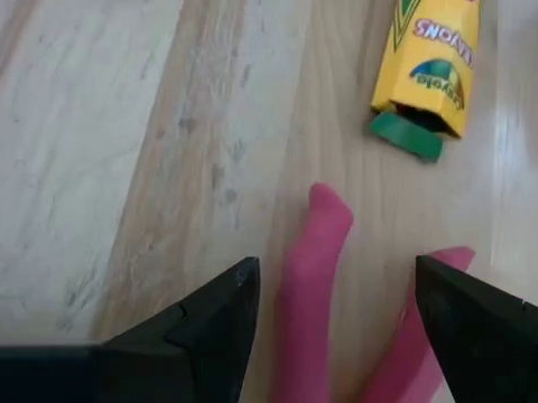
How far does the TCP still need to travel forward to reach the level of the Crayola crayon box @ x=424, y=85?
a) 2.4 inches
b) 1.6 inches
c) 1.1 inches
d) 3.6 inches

b

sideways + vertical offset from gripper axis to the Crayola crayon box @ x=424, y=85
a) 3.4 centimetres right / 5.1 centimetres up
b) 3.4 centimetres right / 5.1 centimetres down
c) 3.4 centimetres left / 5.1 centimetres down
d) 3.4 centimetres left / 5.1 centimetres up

a

